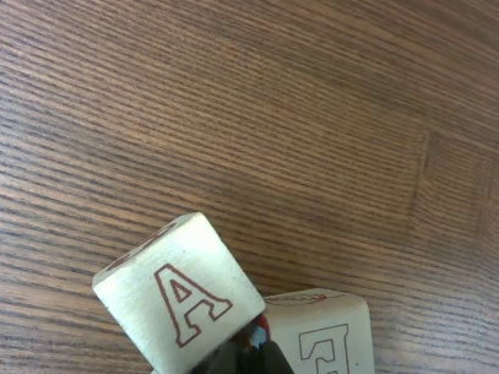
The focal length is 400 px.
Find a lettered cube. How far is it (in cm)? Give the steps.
Pixel: (175, 292)
Endpoints: (129, 334), (232, 256)
Apparent size = √((232 − 129)² + (334 − 256)²) = 129 px
True size ≈ 2.9 cm
Depth = focal length × true size ÷ apparent size = 400 × 2.9 ÷ 129 = 9.0 cm
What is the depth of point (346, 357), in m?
0.106
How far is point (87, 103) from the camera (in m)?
0.115
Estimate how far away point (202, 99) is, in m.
0.128
